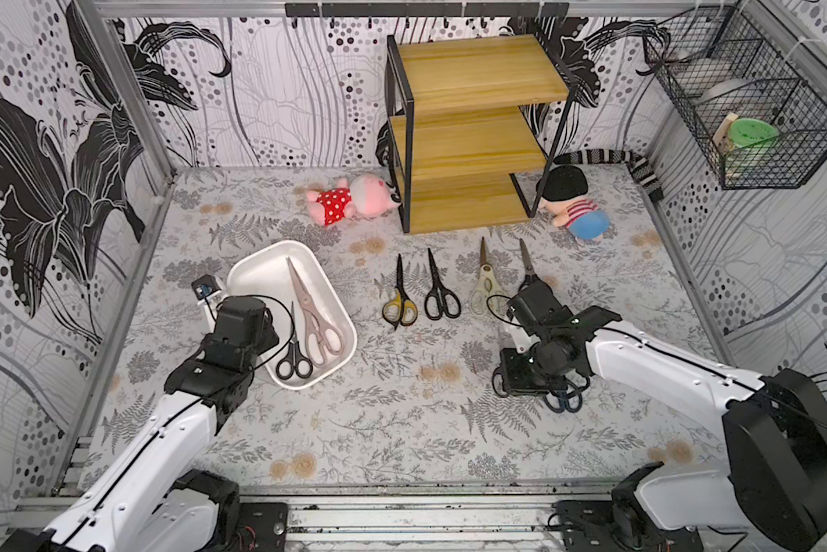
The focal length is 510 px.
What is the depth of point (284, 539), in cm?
74.4
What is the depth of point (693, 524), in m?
0.572
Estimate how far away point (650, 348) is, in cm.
55.8
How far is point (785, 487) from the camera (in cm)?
42.2
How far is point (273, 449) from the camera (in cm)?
83.4
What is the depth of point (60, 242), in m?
0.874
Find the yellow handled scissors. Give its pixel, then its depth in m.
(402, 311), 0.980 m
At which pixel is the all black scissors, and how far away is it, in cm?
(441, 300), 100.1 cm
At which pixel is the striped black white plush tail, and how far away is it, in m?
(643, 170), 1.228 m
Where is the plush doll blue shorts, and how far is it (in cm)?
(564, 189), 108.8 cm
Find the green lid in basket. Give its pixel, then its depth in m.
(743, 132), 0.812 m
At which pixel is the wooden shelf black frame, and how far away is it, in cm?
(475, 125), 109.3 cm
